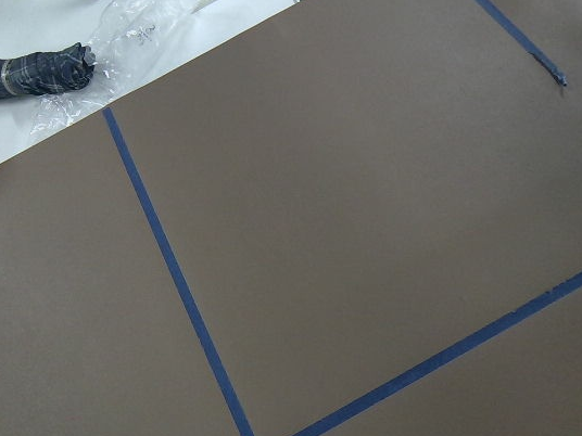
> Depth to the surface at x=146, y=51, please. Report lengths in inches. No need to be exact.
27 in
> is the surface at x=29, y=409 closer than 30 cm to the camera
no
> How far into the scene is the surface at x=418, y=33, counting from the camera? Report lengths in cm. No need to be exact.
52 cm
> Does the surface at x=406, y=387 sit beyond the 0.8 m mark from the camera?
no
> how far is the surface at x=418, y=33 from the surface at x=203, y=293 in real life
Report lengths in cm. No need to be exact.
34 cm
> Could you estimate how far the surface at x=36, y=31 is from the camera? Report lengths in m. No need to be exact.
0.77 m
